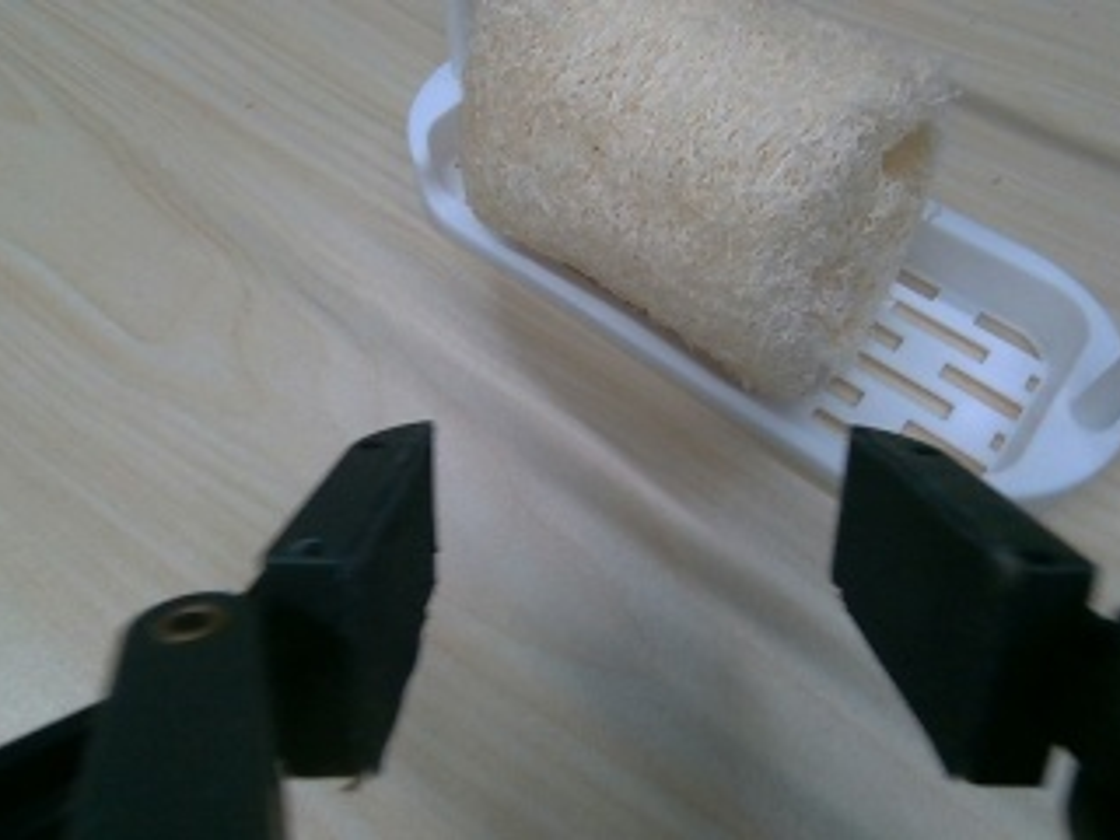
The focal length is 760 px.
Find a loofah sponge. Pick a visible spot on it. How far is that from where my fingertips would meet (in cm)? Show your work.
Where the fingertips would meet: at (622, 464), depth ~ 11.2 cm
Loofah sponge: at (701, 131), depth ~ 11.4 cm
Forward = object depth - fingertip depth = 11.4 - 11.2 = 0.2 cm
Right of the fingertips ~ 1.2 cm
Down from the fingertips ~ -5.0 cm
Total distance = sqrt(forward**2 + right**2 + down**2) = sqrt(0.2**2 + 1.2**2 + (-5.0)**2) = 5.1 cm
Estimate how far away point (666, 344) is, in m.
0.16
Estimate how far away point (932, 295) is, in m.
0.17
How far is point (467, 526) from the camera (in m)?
0.14
